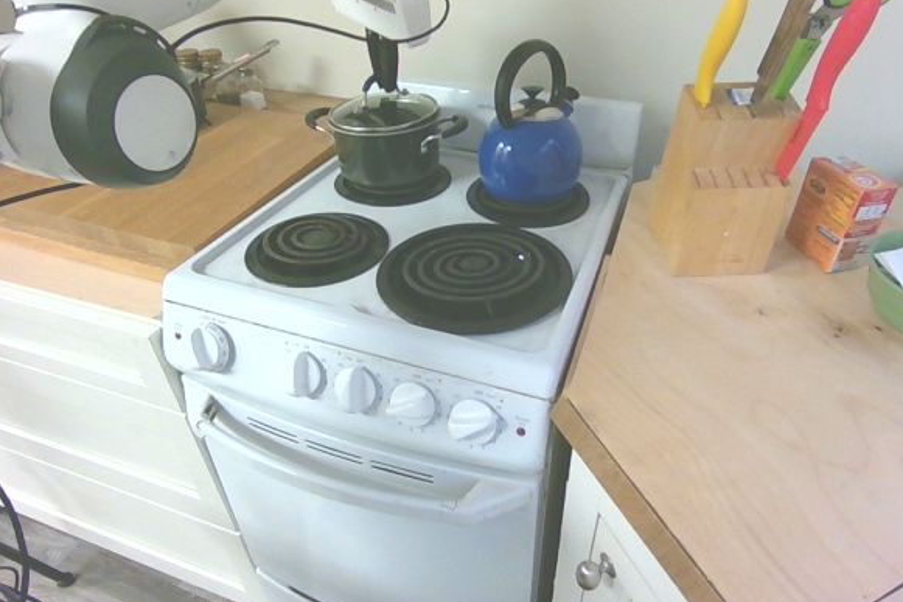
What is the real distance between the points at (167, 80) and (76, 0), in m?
0.080
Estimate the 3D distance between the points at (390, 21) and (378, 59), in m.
0.095
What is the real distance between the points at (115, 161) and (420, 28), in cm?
47.8
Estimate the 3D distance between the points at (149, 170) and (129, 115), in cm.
4.3
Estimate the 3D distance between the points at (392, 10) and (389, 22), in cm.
1.9
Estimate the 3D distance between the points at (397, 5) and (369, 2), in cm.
8.0
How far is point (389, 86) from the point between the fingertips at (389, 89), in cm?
1.5
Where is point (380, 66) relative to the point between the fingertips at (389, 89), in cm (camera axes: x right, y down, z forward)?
-0.9, -2.5, -3.4
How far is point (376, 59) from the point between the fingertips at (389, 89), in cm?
5.1
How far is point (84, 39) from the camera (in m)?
0.397
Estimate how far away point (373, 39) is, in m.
0.867
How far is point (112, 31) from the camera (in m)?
0.407
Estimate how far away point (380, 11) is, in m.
0.807
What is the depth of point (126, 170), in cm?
41.5
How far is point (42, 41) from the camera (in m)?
0.404
